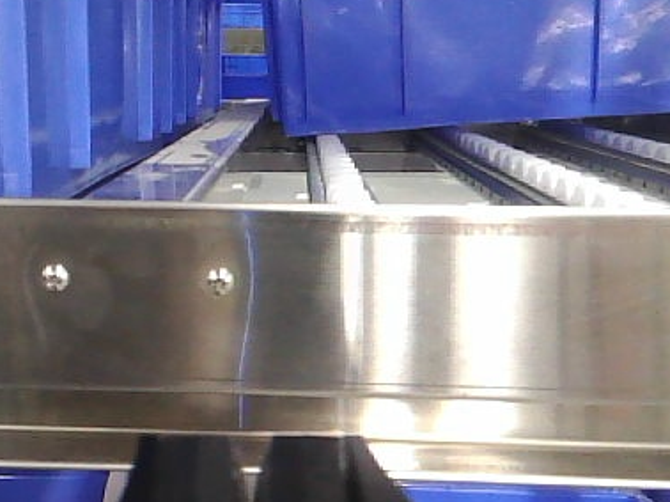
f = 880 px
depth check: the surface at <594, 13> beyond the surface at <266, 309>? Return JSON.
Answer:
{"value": true}
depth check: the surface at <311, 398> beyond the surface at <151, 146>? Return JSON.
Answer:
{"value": false}
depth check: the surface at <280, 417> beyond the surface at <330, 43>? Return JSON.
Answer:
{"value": false}
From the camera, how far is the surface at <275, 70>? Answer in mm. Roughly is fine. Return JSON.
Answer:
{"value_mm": 930}
